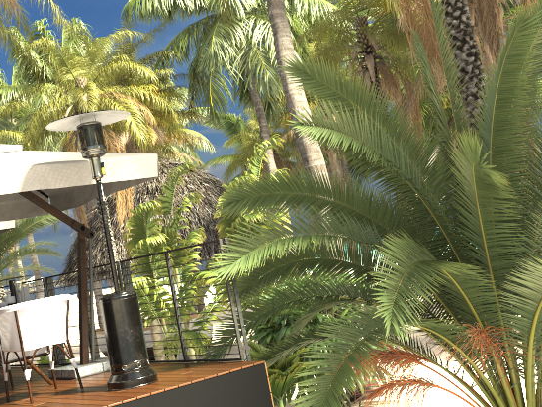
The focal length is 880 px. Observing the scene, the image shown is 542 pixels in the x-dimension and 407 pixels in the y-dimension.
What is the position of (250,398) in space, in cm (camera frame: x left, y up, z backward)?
(16, -148, -686)

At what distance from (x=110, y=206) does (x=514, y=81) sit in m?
20.5

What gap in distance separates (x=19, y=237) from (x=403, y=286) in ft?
55.0

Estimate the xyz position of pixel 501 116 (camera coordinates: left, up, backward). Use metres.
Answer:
(-1.91, 0.73, -7.43)

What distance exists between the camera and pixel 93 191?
8993 mm

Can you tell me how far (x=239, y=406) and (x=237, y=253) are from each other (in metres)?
1.21

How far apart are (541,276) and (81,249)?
14.0 feet

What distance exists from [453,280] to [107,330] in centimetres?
280

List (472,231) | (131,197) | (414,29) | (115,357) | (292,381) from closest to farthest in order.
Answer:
(115,357), (472,231), (414,29), (292,381), (131,197)

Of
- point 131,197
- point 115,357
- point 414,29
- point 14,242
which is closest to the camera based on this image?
point 115,357

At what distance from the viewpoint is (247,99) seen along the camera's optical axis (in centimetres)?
3552

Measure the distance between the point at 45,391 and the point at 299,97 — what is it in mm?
8827

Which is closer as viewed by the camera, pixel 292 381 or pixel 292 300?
pixel 292 300

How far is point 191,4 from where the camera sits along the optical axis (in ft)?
104

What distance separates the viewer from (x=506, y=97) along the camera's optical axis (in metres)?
7.29

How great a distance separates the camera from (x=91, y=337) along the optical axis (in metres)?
8.58

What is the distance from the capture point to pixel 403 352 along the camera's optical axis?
8.34m

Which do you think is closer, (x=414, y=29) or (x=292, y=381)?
(x=414, y=29)

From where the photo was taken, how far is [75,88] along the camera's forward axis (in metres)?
23.6

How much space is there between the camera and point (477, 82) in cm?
1034

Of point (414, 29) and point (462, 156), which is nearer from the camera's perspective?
point (462, 156)

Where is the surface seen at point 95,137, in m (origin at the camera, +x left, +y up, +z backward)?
(1.41, 0.53, -6.97)

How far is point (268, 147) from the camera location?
17183 mm
